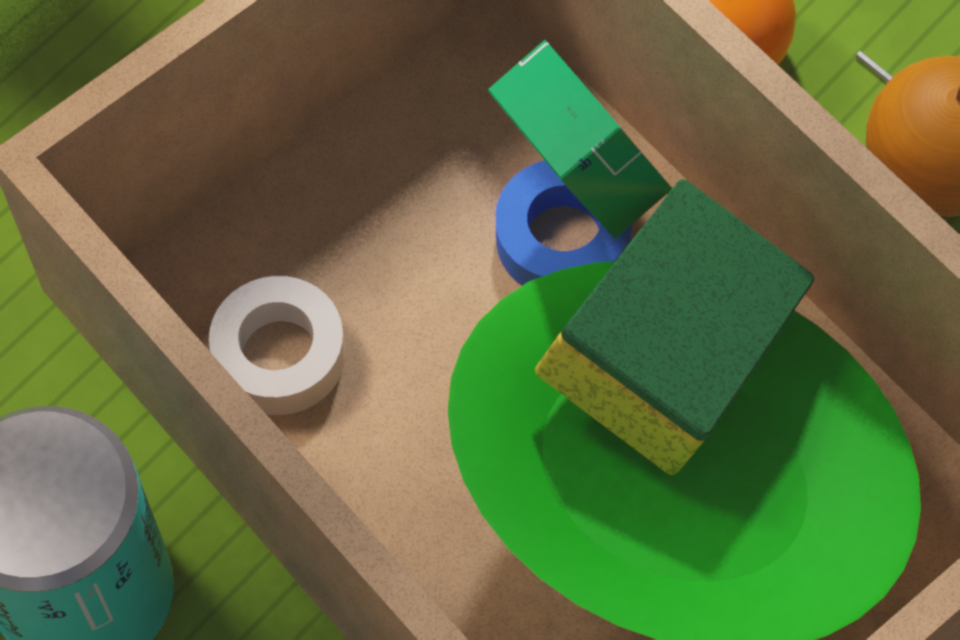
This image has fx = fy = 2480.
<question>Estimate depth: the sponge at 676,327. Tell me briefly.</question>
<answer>Estimated at 94.6 centimeters.</answer>
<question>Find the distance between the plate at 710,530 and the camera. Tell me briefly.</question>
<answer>94.8 centimeters from the camera.</answer>
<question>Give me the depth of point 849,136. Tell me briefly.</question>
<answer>It's roughly 96.6 centimeters from the lens.</answer>
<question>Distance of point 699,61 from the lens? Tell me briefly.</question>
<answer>Estimated at 100.4 centimeters.</answer>
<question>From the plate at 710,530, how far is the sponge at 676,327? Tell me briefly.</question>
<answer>Looks like 7.9 centimeters.</answer>
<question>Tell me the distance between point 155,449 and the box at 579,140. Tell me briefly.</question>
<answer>The distance is about 22.9 centimeters.</answer>
